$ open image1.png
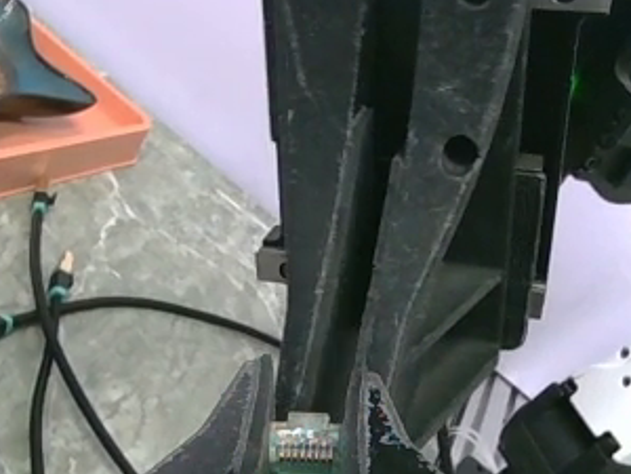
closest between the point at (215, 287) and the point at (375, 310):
The point at (375, 310)
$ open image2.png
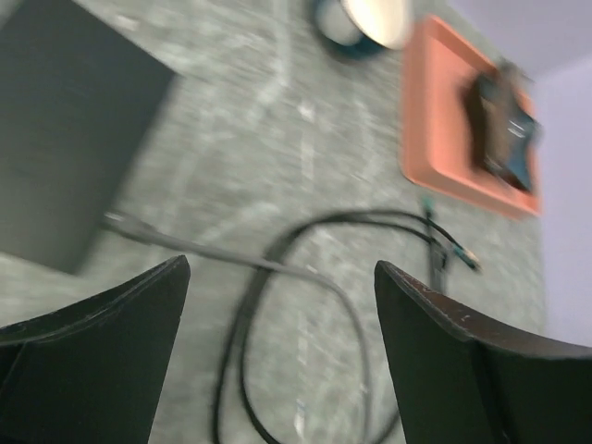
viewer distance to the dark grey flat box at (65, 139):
22 cm
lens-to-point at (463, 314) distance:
9 cm
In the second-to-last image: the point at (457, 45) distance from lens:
16 cm
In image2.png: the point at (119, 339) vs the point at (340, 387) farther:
The point at (340, 387)
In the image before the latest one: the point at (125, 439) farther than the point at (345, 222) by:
31 cm
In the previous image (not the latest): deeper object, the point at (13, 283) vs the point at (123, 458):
The point at (13, 283)
